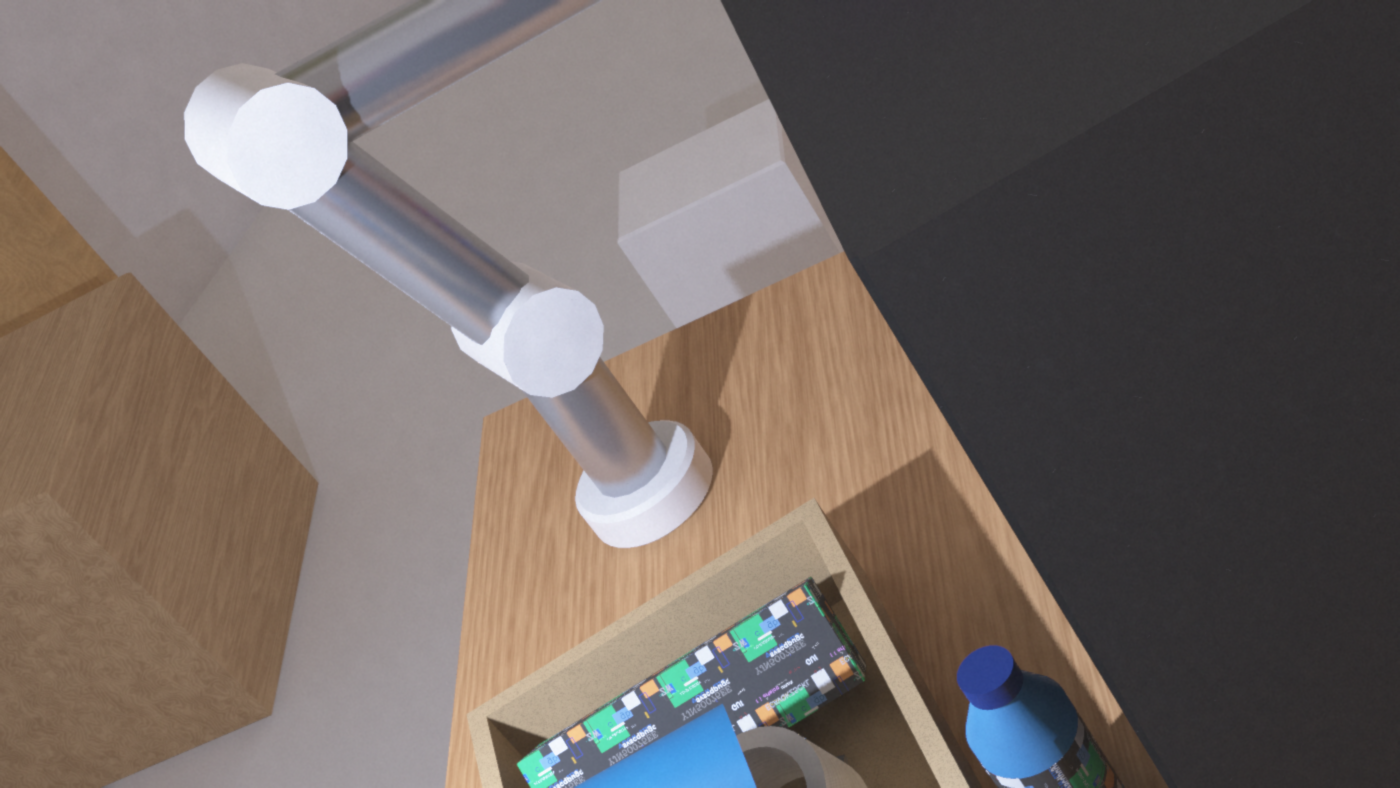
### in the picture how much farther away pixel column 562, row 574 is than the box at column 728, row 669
Just about 0.29 meters.

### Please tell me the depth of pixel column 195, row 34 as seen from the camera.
Around 3.87 meters.

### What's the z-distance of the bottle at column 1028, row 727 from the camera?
It's about 0.95 meters away.

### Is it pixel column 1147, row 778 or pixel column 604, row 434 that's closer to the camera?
Pretty sure it's pixel column 1147, row 778.

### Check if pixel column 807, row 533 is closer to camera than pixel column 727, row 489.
Yes

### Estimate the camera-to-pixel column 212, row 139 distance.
Looks like 1.16 meters.

